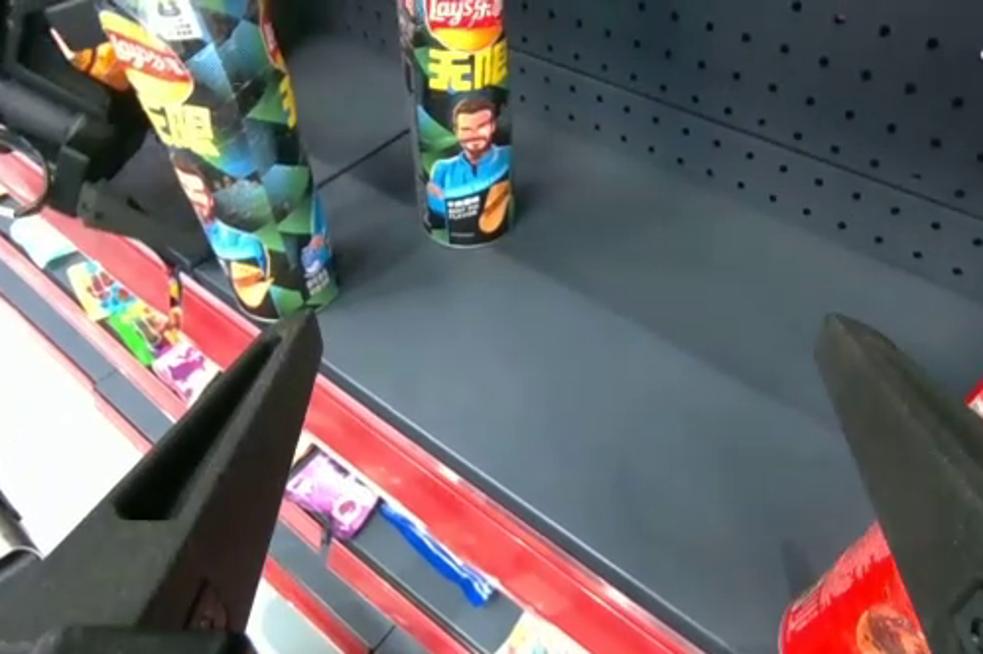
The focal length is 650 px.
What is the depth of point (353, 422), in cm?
35.8
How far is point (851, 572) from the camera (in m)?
0.226
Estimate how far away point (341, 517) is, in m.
0.755
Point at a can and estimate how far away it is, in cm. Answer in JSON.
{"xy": [454, 42], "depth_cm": 32.8}
